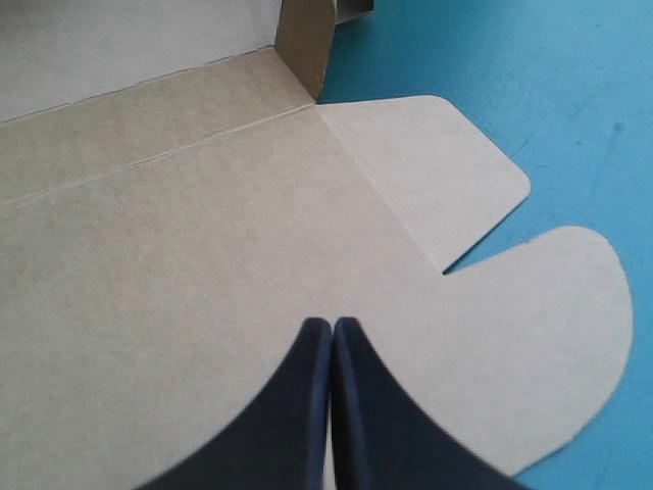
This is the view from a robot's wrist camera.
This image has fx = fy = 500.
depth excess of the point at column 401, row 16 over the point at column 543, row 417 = 239 mm
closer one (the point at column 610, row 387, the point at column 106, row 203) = the point at column 610, row 387
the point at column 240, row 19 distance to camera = 485 mm
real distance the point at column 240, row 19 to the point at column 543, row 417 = 418 mm
